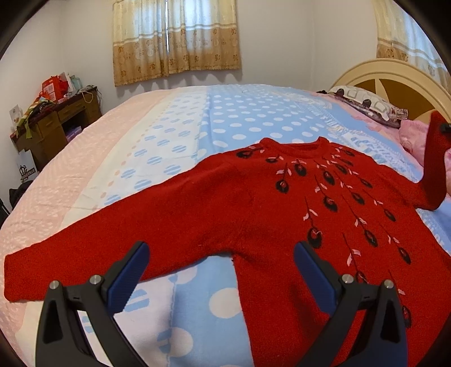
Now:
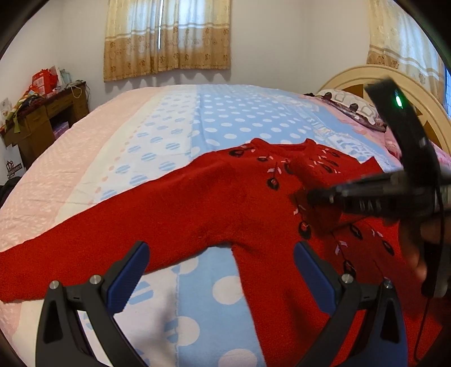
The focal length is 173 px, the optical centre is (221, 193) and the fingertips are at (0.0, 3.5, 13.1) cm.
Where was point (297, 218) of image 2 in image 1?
[307, 225]
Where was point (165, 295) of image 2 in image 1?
[161, 304]
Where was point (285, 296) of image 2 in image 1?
[288, 310]
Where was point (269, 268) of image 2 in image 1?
[271, 279]
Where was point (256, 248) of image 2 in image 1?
[259, 258]
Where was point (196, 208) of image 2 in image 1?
[198, 214]
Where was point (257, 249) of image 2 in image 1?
[260, 258]
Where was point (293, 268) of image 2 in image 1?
[298, 279]
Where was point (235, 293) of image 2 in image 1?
[232, 307]
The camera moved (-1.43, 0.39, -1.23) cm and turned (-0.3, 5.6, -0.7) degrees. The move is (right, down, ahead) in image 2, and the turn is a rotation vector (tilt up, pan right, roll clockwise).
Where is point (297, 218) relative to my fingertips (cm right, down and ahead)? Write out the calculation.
Same point in image 1: (307, 225)
Lens distortion: too large to triangulate
Depth ≈ 17.9 cm
Right of the camera ≈ 8.6 cm
Down from the camera ≈ 2.9 cm
Offset = (right, down, depth) - fingertips = (8.6, 2.9, 17.9) - (0.0, 3.5, 13.1) = (8.6, -0.6, 4.8) cm
Between the fingers? no
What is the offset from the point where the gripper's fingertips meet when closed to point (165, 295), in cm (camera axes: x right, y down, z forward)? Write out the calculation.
Same point in image 1: (161, 304)
Lens distortion: too large to triangulate
Depth ≈ 11.9 cm
Right of the camera ≈ -4.6 cm
Down from the camera ≈ 8.4 cm
Offset = (right, down, depth) - fingertips = (-4.6, 8.4, 11.9) - (0.0, 3.5, 13.1) = (-4.6, 4.9, -1.2) cm
Between the fingers? no
